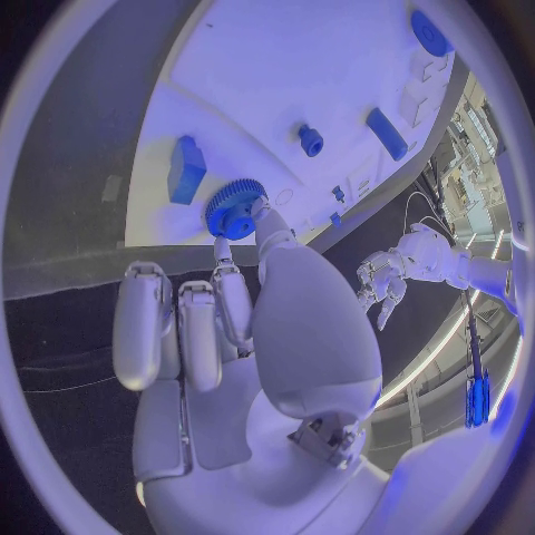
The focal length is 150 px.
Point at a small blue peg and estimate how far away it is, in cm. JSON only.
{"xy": [311, 138], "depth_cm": 7.5}
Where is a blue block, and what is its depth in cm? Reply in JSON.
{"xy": [186, 167], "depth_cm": 5.7}
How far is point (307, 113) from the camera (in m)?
0.07
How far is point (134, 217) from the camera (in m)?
0.09
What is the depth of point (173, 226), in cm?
11.9
